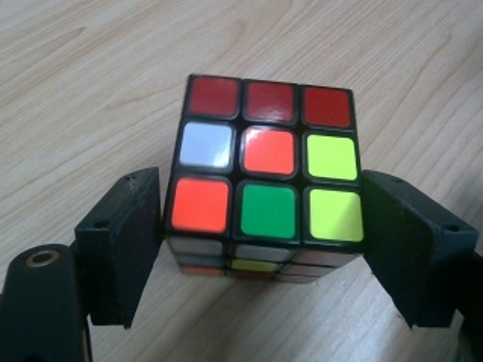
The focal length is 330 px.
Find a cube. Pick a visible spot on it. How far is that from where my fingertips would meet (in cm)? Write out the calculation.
Where the fingertips would meet: pixel (256, 203), depth ≈ 11.4 cm
Cube: pixel (267, 170), depth ≈ 9.0 cm
Ahead = object depth − fingertip depth = 9.0 − 11.4 = -2.4 cm
Right of the fingertips ≈ 0.1 cm
Down from the fingertips ≈ -1.1 cm
Distance = √(ahead² + right² + down²) = √((-2.4)² + 0.1² + (-1.1)²) = 2.6 cm
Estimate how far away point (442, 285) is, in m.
0.07
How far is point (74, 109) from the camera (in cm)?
16.8
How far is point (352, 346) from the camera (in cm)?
12.8
